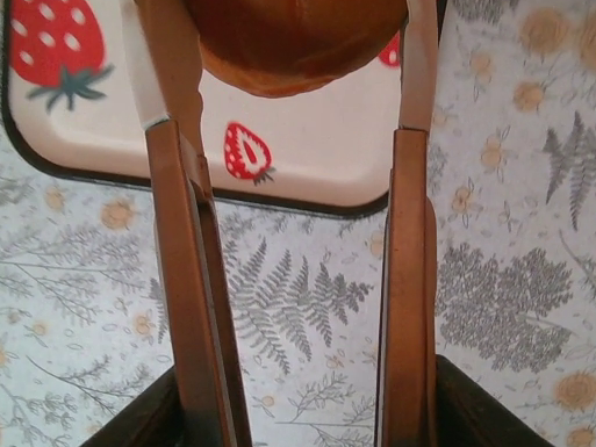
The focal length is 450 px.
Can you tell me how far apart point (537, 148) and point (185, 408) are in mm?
292

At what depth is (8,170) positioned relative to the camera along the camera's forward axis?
1.018 feet

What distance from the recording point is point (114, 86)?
294mm

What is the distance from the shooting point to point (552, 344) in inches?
12.48

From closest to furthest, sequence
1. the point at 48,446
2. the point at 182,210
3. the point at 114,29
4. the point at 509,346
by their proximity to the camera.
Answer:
the point at 182,210 < the point at 114,29 < the point at 509,346 < the point at 48,446

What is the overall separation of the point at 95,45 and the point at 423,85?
0.268 metres

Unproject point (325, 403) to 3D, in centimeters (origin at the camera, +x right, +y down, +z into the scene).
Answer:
(2.1, 13.3, 33.1)

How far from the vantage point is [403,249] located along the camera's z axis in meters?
0.080

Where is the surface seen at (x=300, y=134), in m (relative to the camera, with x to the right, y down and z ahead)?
(0.002, -0.058, 0.296)

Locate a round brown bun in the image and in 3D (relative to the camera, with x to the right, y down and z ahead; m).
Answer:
[286,15], at (-0.003, -0.052, 0.112)

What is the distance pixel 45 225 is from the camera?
31.6 cm

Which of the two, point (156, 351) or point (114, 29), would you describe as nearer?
point (114, 29)

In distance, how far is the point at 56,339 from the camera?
0.330 metres

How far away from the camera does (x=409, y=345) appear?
0.076 m

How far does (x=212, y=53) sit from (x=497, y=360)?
29.7cm

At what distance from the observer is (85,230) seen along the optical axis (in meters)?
0.315

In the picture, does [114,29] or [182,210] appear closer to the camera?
[182,210]

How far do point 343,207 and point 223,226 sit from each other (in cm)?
8.3
